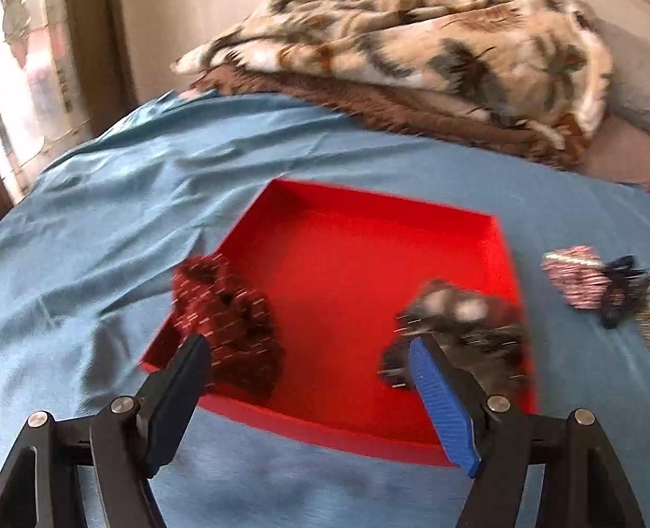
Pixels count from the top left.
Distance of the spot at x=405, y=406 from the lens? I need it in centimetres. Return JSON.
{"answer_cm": 18.9}
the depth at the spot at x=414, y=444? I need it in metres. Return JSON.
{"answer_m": 0.141}
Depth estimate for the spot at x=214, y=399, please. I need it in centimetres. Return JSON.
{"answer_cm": 16.1}
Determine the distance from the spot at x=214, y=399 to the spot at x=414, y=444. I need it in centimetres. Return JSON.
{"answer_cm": 10.9}
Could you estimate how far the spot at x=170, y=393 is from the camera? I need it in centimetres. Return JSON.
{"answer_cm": 7.7}
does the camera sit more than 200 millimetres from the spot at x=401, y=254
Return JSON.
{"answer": true}
